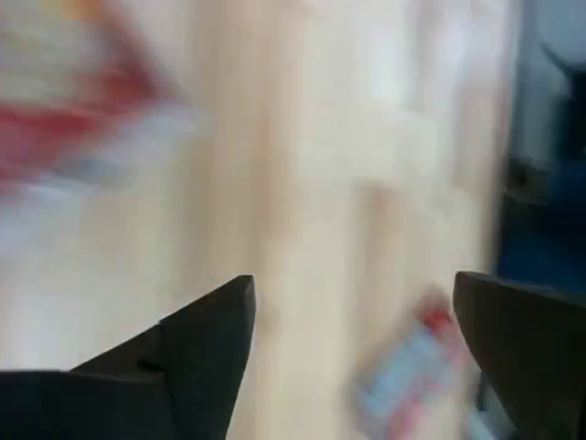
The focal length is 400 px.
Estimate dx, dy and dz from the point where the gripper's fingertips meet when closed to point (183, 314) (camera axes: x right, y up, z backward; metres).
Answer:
(-0.040, 0.000, 0.025)

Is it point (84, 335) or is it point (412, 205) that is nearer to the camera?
point (84, 335)

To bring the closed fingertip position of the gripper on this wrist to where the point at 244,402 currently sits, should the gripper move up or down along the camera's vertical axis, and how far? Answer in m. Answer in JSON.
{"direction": "down", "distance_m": 0.114}

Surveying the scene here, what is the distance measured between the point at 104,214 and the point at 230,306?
7.35 inches

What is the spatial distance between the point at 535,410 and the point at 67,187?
24.6 cm

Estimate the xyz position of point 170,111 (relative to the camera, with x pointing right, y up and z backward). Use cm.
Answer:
(-8.0, 7.1, -26.4)

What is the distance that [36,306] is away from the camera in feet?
0.746

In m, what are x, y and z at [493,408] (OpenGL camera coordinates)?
(0.239, -0.224, -0.450)

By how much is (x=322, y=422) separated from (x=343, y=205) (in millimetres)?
182

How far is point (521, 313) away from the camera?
0.235ft

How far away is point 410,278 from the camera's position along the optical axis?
1.239 feet

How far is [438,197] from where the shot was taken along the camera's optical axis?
39.6cm

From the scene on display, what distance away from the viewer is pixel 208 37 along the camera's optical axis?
0.276 meters

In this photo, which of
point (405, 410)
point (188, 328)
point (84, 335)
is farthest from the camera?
point (405, 410)

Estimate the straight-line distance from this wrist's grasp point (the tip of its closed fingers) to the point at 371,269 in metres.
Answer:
0.251

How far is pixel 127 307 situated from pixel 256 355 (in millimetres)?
100

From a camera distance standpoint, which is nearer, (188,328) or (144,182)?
(188,328)

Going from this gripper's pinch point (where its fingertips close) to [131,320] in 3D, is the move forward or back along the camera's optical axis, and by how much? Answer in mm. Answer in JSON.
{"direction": "forward", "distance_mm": 144}

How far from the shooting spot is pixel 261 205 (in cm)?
29.8

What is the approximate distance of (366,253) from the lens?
34.9 centimetres

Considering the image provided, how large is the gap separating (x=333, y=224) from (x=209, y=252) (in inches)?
4.24

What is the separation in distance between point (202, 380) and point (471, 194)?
415 mm

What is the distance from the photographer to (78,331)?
0.238 metres

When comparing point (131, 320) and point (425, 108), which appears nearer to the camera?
point (131, 320)

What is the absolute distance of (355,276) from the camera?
343 mm

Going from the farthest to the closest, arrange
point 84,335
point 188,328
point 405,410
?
point 405,410, point 84,335, point 188,328

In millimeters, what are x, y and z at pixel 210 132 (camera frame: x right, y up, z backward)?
(-56, 60, -277)
